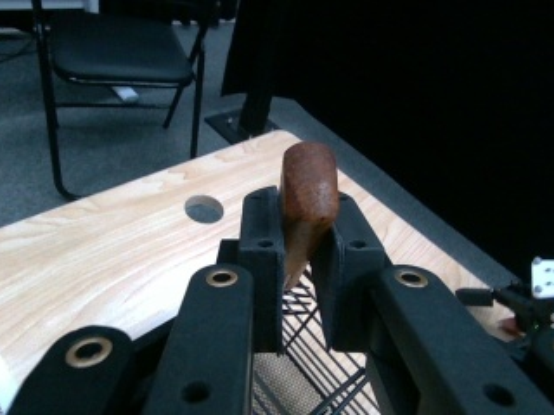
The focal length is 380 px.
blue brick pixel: not in view
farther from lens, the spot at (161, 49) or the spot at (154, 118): the spot at (154, 118)
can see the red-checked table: no
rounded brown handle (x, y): (309, 194)
